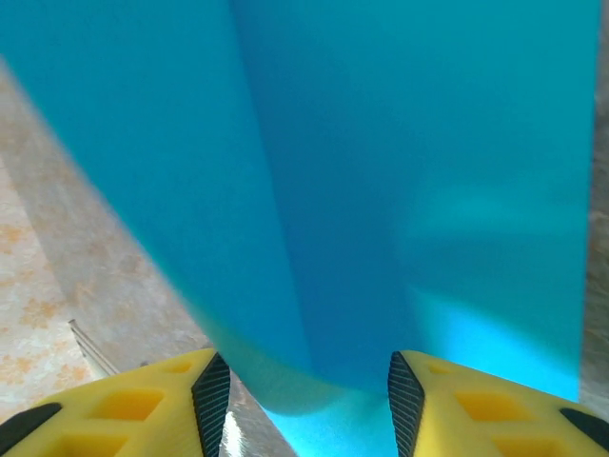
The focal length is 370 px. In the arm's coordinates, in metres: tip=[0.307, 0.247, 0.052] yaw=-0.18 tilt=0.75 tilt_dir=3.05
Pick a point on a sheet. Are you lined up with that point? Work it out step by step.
Sheet: pixel (381, 190)
Spot straight below the gripper: (390, 294)
Gap right in the image ~ -0.008 m
Gap up in the image ~ 0.033 m
Image right, in the arm's axes = (cos(yaw), sin(yaw)) = (cos(-0.18), sin(-0.18)) = (0.984, -0.179)
Image up, in the arm's axes = (-sin(yaw), cos(yaw)) = (0.179, 0.984)
Move = gap right * image right + gap up * image up = -0.008 * (0.984, -0.179) + 0.033 * (0.179, 0.984) = (-0.002, 0.034) m
New position = tip + move = (0.307, 0.247) + (-0.002, 0.034) = (0.305, 0.281) m
Distance to move = sqrt((-0.002)**2 + 0.034**2) = 0.034 m
Lined up (within 0.02 m)? 0.034 >= 0.02, so no
